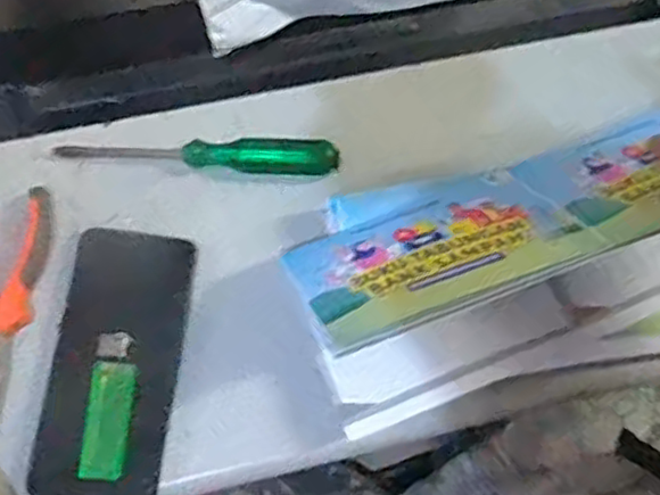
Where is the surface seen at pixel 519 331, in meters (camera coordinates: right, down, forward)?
(0.115, 0.051, 0.464)

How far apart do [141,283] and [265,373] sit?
0.318 ft

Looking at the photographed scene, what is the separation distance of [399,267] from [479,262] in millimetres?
42

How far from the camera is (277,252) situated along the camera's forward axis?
1.602ft

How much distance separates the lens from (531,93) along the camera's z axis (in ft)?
1.815

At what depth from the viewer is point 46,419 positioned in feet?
1.468

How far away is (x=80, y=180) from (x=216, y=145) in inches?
3.59

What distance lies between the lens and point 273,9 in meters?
0.591

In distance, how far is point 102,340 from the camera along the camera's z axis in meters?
0.446

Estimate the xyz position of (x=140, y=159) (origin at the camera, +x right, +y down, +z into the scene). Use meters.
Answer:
(-0.124, -0.057, 0.489)

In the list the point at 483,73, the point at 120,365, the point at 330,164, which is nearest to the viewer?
the point at 120,365

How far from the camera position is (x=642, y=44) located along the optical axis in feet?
1.756

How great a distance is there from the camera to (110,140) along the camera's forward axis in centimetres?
49.4

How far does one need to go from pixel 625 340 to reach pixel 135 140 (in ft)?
1.106

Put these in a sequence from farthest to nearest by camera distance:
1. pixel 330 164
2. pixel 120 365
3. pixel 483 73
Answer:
1. pixel 483 73
2. pixel 330 164
3. pixel 120 365

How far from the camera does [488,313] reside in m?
0.461

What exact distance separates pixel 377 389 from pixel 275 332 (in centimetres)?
7.6

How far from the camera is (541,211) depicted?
42.9 centimetres

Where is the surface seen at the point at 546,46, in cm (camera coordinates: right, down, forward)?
(15.4, -14.4, 53.9)

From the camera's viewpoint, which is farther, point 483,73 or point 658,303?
point 483,73

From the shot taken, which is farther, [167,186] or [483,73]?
[483,73]

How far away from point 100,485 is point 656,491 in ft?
1.141

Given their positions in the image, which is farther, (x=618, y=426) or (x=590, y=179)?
(x=618, y=426)
